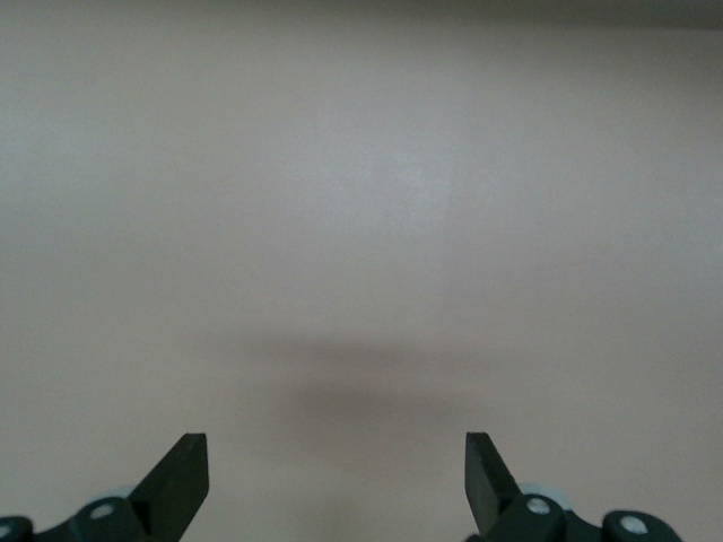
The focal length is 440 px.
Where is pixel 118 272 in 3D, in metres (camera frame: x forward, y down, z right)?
(0.624, -0.005, -0.354)

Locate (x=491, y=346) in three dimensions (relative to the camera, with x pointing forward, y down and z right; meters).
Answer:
(0.600, 0.096, 0.174)

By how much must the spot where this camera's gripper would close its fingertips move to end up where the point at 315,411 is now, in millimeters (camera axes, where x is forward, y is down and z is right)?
(457, 130, -60)

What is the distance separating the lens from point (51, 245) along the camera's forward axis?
2.055 ft

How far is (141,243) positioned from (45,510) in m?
0.43

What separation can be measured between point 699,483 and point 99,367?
0.86 meters

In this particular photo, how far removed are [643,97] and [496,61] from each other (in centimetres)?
19.7

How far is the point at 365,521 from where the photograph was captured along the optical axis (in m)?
0.63

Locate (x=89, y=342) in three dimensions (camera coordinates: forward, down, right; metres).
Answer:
(0.633, 0.097, -0.402)

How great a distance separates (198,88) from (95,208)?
0.23 metres

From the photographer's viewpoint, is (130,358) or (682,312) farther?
(130,358)

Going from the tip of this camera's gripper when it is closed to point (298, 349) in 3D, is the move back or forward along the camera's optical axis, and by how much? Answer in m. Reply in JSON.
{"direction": "forward", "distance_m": 0.453}

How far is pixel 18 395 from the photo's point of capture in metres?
0.65

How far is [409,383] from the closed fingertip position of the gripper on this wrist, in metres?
0.46

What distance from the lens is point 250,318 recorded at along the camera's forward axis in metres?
0.62

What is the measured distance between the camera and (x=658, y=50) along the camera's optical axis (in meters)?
0.56

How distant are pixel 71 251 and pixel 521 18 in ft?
2.29

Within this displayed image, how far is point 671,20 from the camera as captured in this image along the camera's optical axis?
21.94 inches

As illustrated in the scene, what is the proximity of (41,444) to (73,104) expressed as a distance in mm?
500

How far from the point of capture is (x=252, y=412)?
2.056 feet

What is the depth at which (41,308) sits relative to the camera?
0.63 meters

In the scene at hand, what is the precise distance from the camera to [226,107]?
0.60 m

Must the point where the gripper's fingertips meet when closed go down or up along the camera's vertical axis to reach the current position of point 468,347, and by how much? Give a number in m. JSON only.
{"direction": "down", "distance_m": 0.036}
